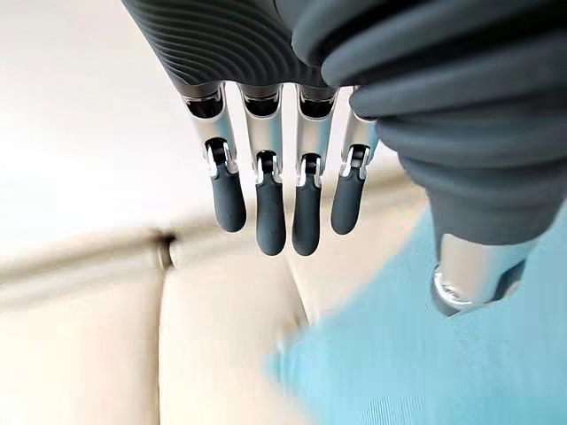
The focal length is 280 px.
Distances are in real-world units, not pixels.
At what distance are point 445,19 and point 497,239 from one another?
0.046 meters

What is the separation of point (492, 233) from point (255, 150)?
0.348 feet

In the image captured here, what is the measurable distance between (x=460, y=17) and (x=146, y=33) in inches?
2.78

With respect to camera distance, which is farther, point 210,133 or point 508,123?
point 210,133

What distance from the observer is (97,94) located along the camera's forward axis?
466 mm

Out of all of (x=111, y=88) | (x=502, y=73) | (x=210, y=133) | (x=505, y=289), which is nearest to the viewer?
(x=502, y=73)

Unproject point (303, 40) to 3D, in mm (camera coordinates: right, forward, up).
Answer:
(3, 63, 43)

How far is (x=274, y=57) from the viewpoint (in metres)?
0.080

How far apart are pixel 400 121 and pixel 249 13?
43 mm

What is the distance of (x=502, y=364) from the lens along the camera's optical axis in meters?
0.159

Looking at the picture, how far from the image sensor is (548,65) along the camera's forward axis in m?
0.043

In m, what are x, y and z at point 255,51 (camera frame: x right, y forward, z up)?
(-0.009, 0.077, 0.049)

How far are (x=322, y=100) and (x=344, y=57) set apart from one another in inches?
2.37

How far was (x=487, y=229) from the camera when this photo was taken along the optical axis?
0.062 metres

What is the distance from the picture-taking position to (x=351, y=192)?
147 mm

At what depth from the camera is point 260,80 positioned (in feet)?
0.292

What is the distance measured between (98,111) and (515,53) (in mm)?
588

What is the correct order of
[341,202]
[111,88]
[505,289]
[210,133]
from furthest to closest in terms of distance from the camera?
[111,88]
[341,202]
[210,133]
[505,289]

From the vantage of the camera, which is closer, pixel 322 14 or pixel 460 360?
pixel 322 14

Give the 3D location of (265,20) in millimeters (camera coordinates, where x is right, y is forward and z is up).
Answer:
(-6, 67, 50)

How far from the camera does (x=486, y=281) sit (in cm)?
8.3

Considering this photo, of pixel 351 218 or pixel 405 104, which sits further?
pixel 351 218

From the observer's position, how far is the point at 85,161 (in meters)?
0.490
